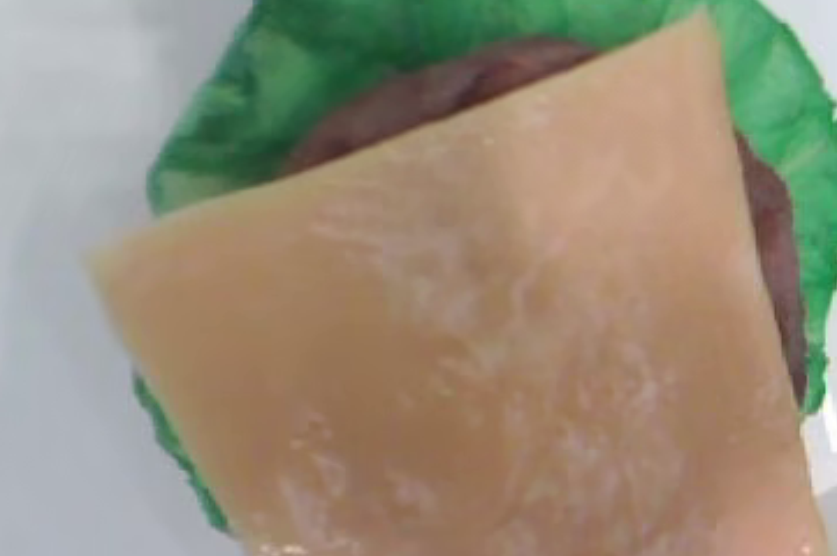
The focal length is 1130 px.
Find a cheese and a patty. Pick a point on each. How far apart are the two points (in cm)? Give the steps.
Cheese: at (462, 364), depth ≈ 15.1 cm
Patty: at (416, 98), depth ≈ 14.8 cm
Gap in the image plane ≈ 3.5 cm
Depth gap = 15.1 − 14.8 = 0.3 cm
Straight-line distance = √(gap in the image plane² + depth gap²) = √(3.5² + 0.3²) = 3.5 cm
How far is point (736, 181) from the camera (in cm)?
15.8
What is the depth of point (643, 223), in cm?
15.4
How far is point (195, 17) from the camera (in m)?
0.173
